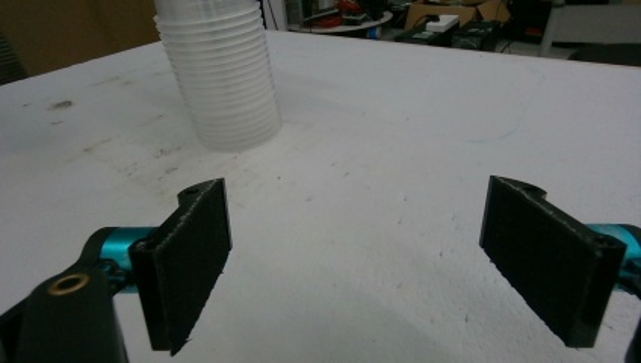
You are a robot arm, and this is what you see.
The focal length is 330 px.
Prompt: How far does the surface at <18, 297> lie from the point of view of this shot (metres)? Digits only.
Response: 0.157

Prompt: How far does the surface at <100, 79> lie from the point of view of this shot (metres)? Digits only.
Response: 0.439

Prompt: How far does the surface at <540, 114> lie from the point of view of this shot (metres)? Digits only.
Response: 0.255

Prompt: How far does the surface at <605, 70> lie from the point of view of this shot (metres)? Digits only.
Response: 0.309

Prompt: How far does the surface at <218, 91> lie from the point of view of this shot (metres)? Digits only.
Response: 0.222

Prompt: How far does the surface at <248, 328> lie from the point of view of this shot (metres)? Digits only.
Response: 0.135

